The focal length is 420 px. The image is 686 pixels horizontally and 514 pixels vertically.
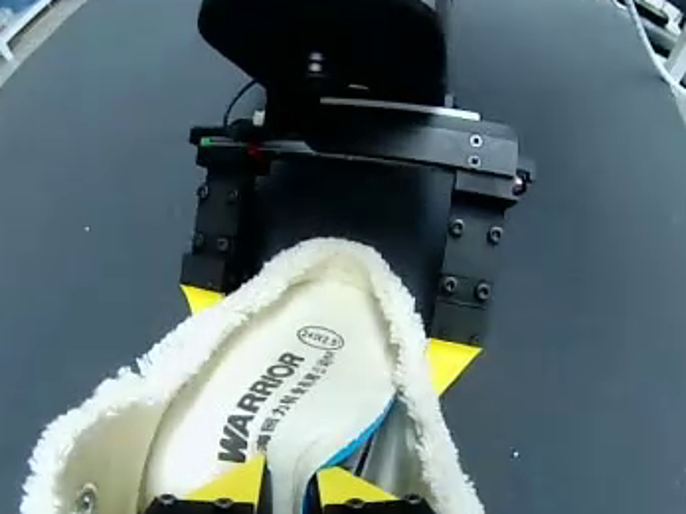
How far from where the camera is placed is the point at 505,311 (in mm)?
188

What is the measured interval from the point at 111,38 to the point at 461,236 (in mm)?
394

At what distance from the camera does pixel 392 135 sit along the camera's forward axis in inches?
5.42

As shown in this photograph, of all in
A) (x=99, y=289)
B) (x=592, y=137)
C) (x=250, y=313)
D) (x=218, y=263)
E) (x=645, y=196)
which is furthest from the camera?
(x=592, y=137)

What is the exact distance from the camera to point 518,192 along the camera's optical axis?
0.446 feet

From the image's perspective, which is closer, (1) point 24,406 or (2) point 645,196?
(1) point 24,406

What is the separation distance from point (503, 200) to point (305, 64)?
76 millimetres

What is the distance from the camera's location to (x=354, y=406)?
0.112 meters

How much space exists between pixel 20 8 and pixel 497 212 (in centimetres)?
326.8

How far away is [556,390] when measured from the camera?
16.9 centimetres

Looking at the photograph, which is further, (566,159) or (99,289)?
(566,159)

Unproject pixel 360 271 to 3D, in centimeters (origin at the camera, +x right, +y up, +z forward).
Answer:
(0.6, -0.5, 15.2)

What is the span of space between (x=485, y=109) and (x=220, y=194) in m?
0.183

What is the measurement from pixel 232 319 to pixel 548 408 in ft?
0.470

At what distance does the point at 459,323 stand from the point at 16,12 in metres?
3.272

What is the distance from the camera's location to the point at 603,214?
0.704 ft

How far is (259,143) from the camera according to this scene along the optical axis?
0.159 m

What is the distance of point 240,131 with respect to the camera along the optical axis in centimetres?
15.8

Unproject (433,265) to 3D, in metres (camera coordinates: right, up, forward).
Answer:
(0.044, -0.004, 0.198)

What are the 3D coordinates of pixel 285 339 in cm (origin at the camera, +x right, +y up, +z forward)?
(-1.8, -2.6, 13.0)

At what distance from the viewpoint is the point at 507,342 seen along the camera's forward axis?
0.591ft

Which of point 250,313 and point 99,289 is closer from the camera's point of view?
point 250,313

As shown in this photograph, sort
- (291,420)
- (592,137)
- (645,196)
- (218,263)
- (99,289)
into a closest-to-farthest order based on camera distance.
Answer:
(291,420), (218,263), (99,289), (645,196), (592,137)
